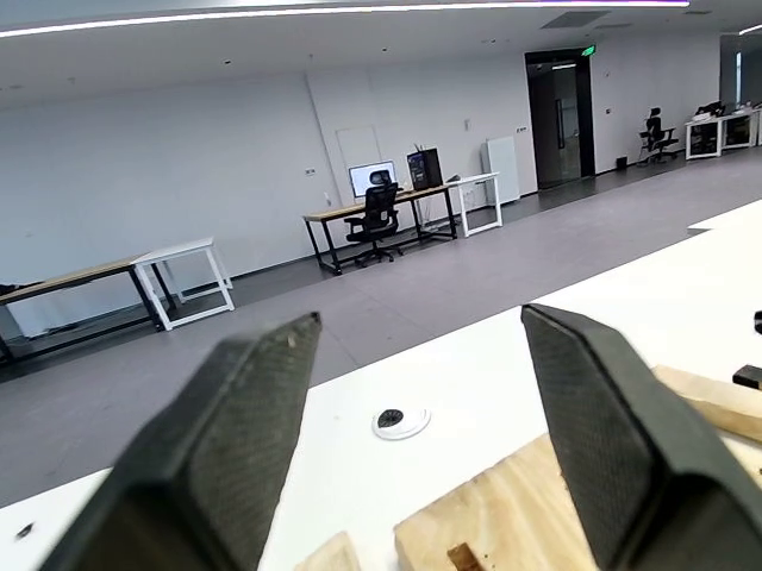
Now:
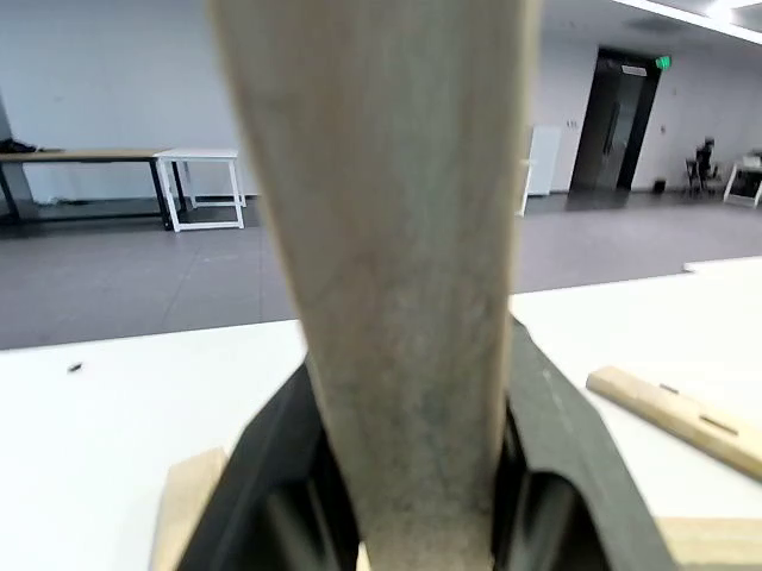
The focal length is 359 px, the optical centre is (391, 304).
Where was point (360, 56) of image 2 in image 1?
out of view
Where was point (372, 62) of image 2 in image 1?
out of view
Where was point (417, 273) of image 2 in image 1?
moved
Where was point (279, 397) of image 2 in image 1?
on the gripper
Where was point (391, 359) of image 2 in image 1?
moved
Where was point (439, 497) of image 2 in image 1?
out of view
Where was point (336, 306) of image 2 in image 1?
moved
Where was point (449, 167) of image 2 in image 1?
moved
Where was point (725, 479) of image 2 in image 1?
out of view
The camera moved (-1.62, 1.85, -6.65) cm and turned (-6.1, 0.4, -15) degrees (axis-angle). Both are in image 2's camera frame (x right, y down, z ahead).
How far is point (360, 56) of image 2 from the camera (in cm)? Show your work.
Match in image 1: out of view, so can't triangulate
Depth ≈ 3.6 cm
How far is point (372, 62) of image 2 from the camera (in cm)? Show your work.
Match in image 1: out of view, so can't triangulate
Depth ≈ 3.6 cm
